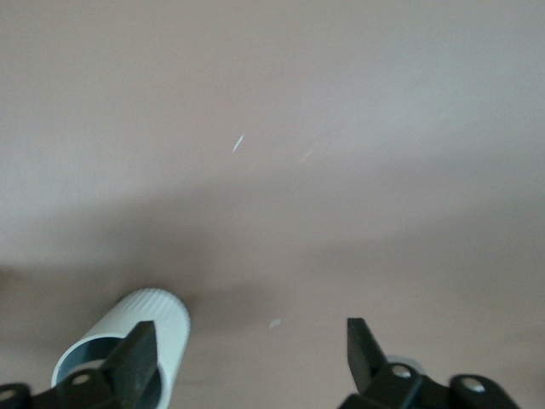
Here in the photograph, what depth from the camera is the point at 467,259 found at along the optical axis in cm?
33.5

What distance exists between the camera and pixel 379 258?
0.33 meters

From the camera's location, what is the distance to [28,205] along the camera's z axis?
30.5 cm

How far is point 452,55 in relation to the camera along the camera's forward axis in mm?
312

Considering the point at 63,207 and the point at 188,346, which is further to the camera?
the point at 188,346

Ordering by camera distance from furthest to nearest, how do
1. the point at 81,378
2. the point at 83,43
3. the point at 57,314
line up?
the point at 57,314 → the point at 83,43 → the point at 81,378

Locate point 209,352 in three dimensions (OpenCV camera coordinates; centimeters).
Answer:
(-6.6, 14.8, 33.1)

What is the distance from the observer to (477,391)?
9.2cm

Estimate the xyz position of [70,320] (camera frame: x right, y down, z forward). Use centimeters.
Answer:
(-20.0, 11.2, 31.9)

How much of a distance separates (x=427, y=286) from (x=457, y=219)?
75mm

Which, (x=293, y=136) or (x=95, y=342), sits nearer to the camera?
(x=95, y=342)

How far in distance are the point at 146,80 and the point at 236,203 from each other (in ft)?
0.46

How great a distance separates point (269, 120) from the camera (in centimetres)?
31.0

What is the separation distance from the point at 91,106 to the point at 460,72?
13.71 inches

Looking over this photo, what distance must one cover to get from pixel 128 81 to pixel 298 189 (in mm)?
186

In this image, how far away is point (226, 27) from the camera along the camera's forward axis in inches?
11.78

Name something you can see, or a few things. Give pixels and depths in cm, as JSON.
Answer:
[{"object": "cup", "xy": [162, 314], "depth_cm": 28.6}]

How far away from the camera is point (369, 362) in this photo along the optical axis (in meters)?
0.11
